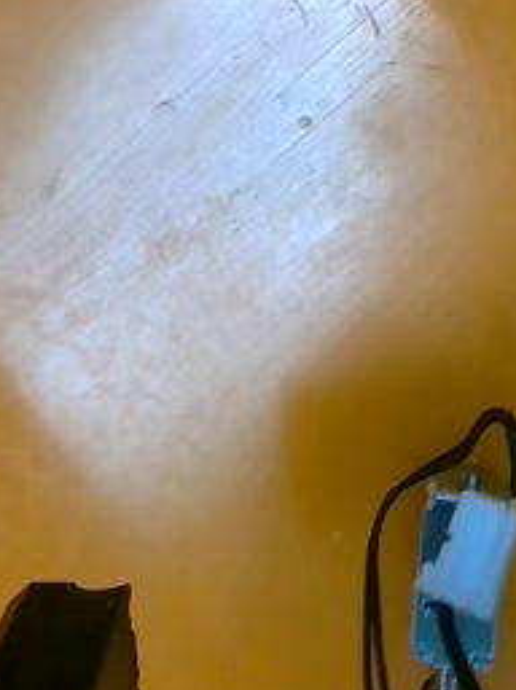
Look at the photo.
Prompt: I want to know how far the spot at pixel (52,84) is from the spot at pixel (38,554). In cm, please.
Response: about 6.6 cm

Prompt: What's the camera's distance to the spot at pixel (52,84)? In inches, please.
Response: about 5.5 in

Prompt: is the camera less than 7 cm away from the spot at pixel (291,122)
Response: no

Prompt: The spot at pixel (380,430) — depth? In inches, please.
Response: about 5.6 in

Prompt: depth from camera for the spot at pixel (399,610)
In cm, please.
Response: about 14.9 cm

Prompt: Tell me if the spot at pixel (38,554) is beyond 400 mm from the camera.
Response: no

